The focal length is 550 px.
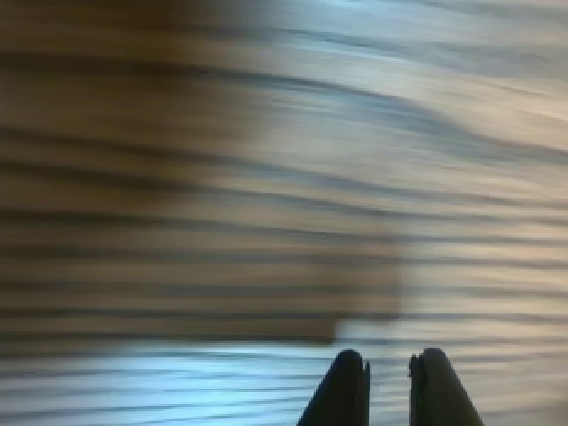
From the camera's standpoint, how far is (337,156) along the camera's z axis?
0.092 m

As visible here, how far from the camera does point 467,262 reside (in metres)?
0.104

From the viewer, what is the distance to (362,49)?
0.086 m

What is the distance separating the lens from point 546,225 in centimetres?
10.3

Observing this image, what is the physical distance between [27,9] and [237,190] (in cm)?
3.8

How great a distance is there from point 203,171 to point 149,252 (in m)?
0.016

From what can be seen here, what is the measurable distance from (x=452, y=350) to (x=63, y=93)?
84 millimetres

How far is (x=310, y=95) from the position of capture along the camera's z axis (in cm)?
8.8

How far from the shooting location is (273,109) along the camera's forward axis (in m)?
0.088

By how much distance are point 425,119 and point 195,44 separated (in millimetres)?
39

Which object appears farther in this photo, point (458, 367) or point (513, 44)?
point (458, 367)

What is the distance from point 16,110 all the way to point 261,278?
4.4cm

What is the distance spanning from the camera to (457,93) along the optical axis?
91mm

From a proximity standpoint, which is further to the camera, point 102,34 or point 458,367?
point 458,367

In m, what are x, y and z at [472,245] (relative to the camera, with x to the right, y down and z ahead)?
(0.036, 0.006, 0.102)

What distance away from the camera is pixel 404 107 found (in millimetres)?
90

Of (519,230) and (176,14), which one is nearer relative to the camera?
(176,14)

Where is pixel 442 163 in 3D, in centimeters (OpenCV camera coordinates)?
(2.8, -0.9, 9.5)

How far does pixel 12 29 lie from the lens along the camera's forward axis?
0.261 ft

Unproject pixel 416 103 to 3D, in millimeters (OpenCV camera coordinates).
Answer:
(23, -19, 91)
